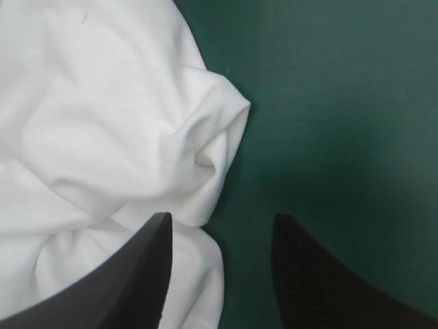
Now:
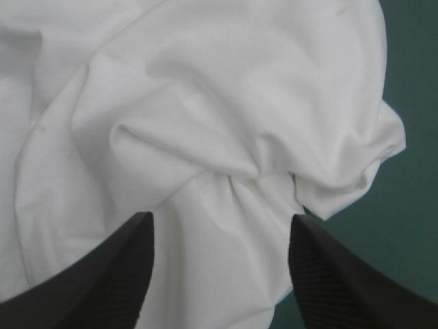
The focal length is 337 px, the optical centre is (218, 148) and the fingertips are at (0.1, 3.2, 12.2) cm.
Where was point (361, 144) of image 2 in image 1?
[173, 132]
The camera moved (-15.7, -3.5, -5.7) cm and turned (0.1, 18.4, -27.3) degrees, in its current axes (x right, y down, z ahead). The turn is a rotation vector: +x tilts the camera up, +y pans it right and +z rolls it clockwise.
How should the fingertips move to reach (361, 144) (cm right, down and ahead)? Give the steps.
Match in image 1: (173, 132)
Lens distortion: small
With the camera's turn undone = (173, 132) rotated by (-0.1, -18.4, 27.3) degrees = (72, 83)
Shift in x = 72 - 361 = -289 px
Pixels from centre = 72 - 218 = -146 px
Depth = (focal length · move right - pixels from centre · move ahead) / shift = (337 · (-15.7) - (-146) · (-5.7)) / (-289) = (-5290.9 - 832.2) / (-289) = -6123.1 / (-289) = 21.2 cm
Right of the camera = (x - centre x) · depth / focal length = (361 - 218) · 21.2 / 337 = 9.0 cm
Down from the camera = (y - centre y) · depth / focal length = (144 - 148) · 21.2 / 337 = -0.3 cm
Offset = (right, down, depth) - fingertips = (9.0, -0.3, 21.2) - (0.1, 3.2, 12.2) = (8.9, -3.5, 9.0) cm
If I closed now, would that point be between the fingertips? no
